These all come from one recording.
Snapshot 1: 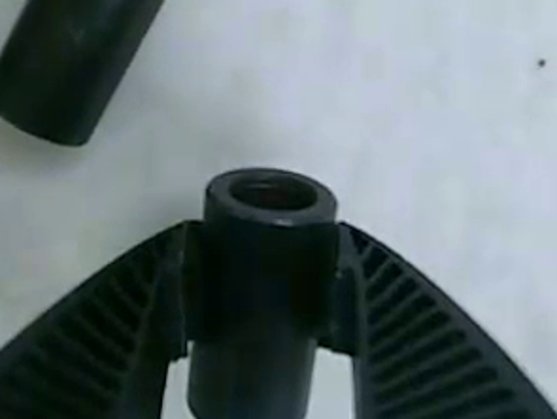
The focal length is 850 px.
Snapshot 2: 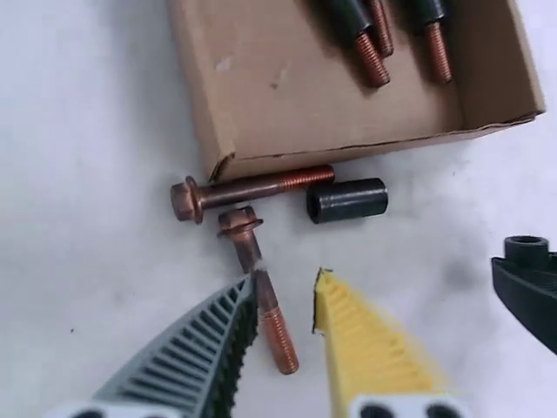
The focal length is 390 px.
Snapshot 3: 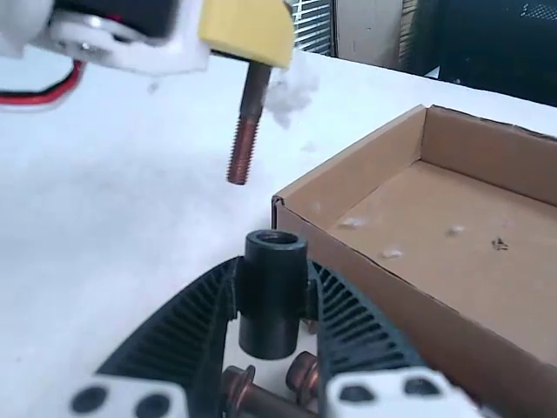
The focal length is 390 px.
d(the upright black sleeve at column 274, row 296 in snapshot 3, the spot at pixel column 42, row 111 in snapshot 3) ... 12.5 in
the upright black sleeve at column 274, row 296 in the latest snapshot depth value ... 4.6 in
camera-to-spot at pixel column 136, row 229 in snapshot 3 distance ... 8.8 in
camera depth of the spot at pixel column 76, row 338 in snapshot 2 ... 6.1 in
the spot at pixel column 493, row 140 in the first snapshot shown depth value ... 5.6 in
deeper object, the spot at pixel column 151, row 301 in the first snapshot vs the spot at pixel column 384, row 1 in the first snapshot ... the spot at pixel column 384, row 1 in the first snapshot
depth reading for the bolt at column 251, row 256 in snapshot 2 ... 6.8 in
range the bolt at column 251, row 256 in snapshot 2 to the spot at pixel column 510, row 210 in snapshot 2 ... 6.4 in
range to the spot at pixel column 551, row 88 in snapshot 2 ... 10.2 in
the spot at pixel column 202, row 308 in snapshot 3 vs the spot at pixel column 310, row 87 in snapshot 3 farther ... the spot at pixel column 310, row 87 in snapshot 3
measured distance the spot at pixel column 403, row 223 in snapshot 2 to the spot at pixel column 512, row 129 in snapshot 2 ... 4.0 in
